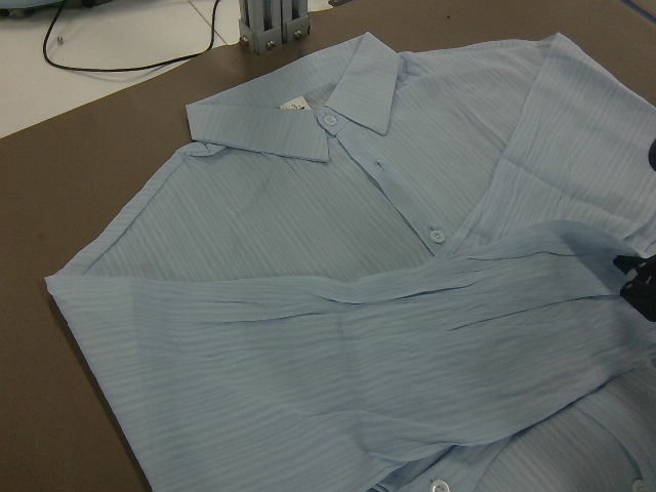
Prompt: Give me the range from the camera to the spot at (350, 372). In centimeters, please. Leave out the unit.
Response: 32.5

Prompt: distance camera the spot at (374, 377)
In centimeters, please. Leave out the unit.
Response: 32.2

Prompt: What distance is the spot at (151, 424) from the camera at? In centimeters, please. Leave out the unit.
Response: 30.5

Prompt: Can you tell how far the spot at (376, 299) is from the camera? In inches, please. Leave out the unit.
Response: 14.0

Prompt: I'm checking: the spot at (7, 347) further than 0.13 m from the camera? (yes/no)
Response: Yes.

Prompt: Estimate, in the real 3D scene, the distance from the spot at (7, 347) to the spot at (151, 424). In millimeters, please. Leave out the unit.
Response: 116

